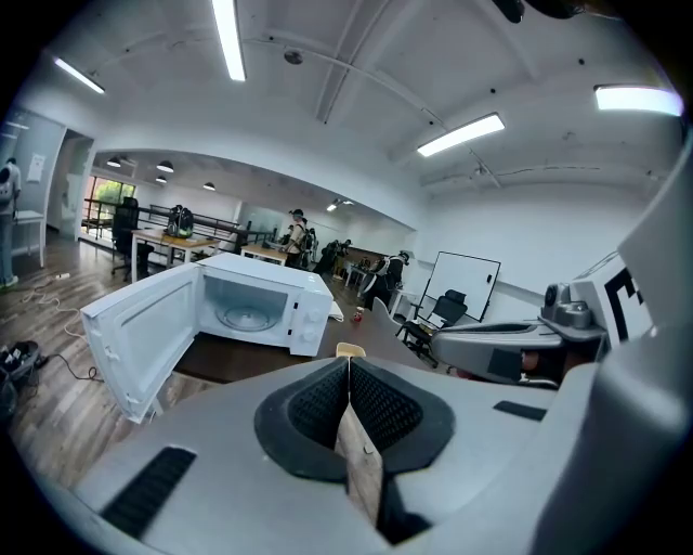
I'm wondering how far the spot at (455,305) is from the container at (350,350). Use meters. -> 2.21 meters
How far is the spot at (304,165) from where the picture was taken, in meters? -> 2.54 meters
Depth-wise, how much farther is the spot at (348,178) than the container at (350,350), in meters? -> 2.20 meters
Let me know the depth of the spot at (455,305). Use meters. -> 2.17 meters
Work out which of the spot at (374,387) and the spot at (310,127) is closer to the camera. -> the spot at (374,387)
Quick one: depth of the spot at (276,369), in meters? -> 0.45 meters
In this picture, how far from the camera is the spot at (386,130), in meters? -> 2.31 meters
